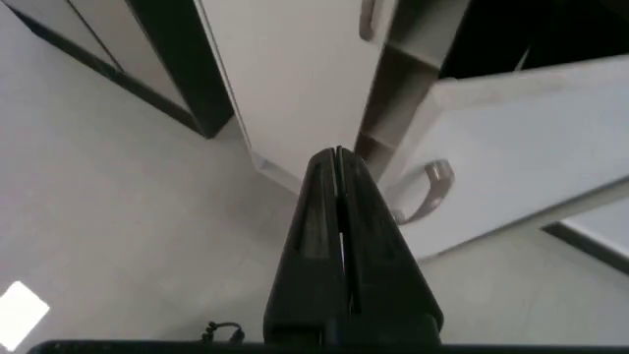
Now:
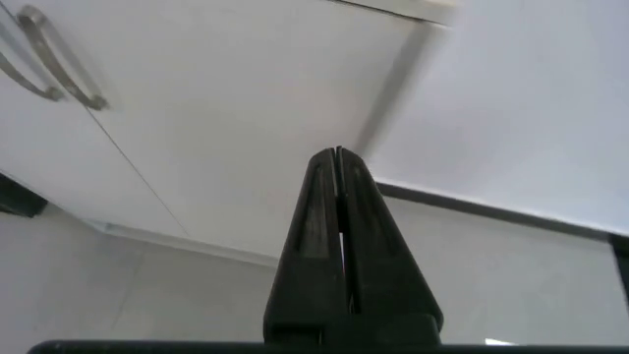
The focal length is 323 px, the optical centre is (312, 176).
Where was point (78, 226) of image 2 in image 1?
[239, 157]
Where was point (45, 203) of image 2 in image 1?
[219, 129]
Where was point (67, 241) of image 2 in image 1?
[229, 167]
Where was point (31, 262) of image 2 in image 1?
[200, 174]
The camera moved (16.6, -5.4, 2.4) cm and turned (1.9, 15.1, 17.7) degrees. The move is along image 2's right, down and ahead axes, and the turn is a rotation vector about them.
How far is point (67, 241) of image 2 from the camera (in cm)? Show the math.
In image 1: (229, 167)
Lens distortion: small
Corrected for the turn = (229, 167) rotated by (-1.9, -15.1, -17.7) degrees = (134, 220)
Shift in x = 134 − 67 = 67 px
Pixels from centre = 134 − 312 = -178 px
Depth = (focal length × move right − pixels from centre × move ahead) ÷ shift = (323 × 16.6 − (-178) × 2.4) ÷ 67 = (5361.8 − (-427.2)) ÷ 67 = 5789 ÷ 67 = 86.4 cm
